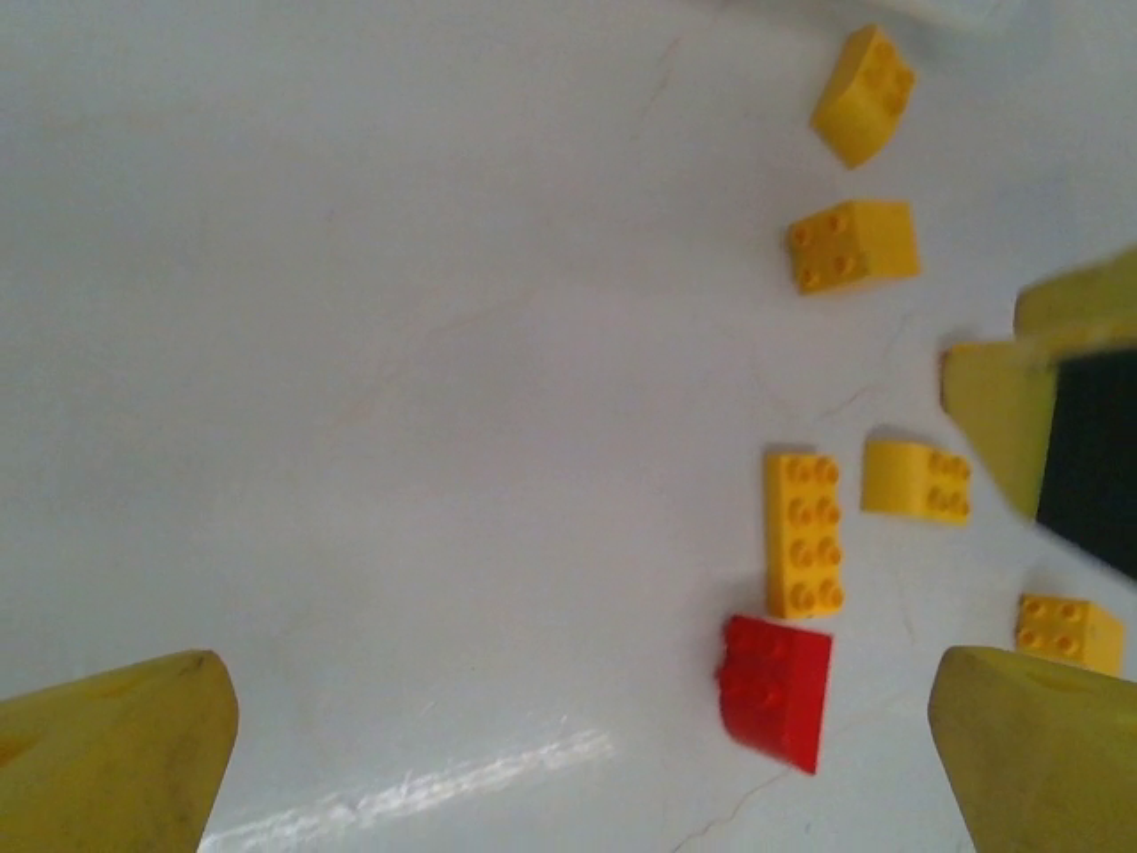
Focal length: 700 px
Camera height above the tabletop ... 19.8 cm
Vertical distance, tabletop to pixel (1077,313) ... 11.1 cm
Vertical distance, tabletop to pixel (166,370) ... 0.0 cm
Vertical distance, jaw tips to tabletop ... 11.6 cm
